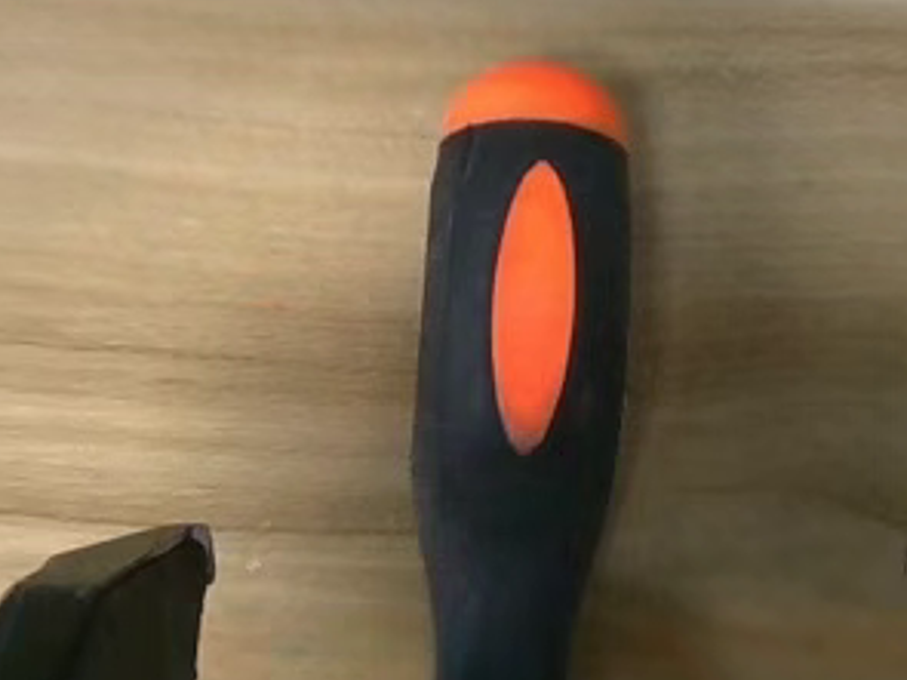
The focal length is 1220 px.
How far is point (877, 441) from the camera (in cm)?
15.7
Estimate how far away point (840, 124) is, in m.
0.165
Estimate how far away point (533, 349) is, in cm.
13.4
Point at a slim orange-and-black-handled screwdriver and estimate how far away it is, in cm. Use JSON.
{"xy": [514, 456], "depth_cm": 13.5}
